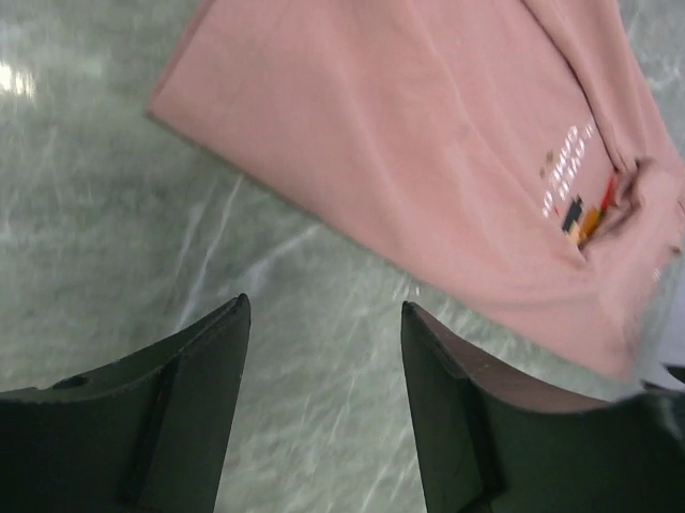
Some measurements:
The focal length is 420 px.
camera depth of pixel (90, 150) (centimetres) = 15.8
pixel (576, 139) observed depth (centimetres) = 35.7
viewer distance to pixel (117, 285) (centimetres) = 17.4
